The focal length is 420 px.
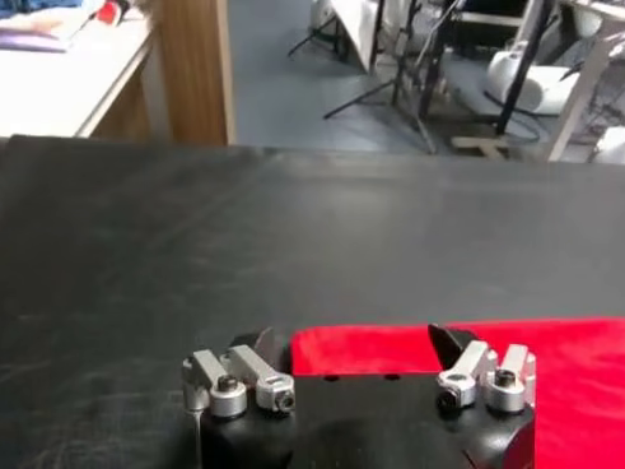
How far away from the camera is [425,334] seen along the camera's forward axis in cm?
25.9

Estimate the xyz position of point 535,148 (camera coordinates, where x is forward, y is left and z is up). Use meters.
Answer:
(2.176, -1.199, 0.462)

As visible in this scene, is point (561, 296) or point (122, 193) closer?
point (561, 296)

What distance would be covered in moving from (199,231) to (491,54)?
3909mm

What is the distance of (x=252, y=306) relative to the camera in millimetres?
268

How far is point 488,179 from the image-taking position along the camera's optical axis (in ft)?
1.337

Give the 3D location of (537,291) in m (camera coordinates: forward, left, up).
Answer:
(0.298, -0.166, -0.042)

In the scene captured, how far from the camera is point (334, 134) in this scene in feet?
7.069

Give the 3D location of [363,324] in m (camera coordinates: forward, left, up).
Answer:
(0.264, -0.033, -0.057)

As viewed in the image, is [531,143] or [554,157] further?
[531,143]

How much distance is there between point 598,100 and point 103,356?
350.7cm

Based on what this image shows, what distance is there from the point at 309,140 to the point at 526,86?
1.412 m

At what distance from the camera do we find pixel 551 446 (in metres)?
0.207

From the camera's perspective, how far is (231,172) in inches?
14.86

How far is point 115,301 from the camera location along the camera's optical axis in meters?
0.263

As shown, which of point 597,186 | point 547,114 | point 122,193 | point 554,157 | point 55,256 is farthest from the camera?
point 547,114

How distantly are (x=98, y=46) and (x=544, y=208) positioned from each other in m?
0.613

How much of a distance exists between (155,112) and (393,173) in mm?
728

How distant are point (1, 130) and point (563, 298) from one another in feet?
1.720

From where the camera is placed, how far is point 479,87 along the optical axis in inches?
113.37

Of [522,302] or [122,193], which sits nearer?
[522,302]

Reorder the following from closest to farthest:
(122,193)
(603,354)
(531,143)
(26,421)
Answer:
(26,421) < (603,354) < (122,193) < (531,143)

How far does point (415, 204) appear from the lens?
36.6 centimetres
